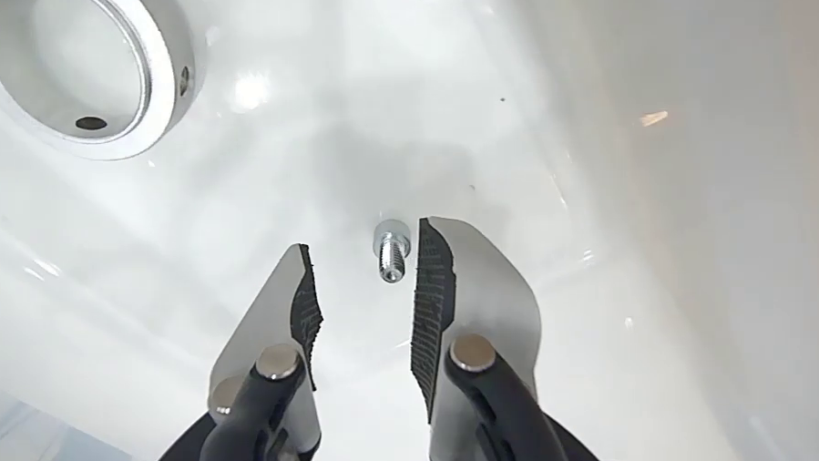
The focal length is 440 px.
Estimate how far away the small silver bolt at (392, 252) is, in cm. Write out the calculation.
Real span ≈ 2.1 cm
Endpoints: (392, 220), (392, 283)
Apparent span = 283 - 220 = 63 px
Depth = focal length · real span / apparent span = 440 · 2.1 / 63 = 14.7 cm
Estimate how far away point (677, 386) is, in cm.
20.3
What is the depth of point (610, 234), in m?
0.14
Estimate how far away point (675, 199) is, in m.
0.13
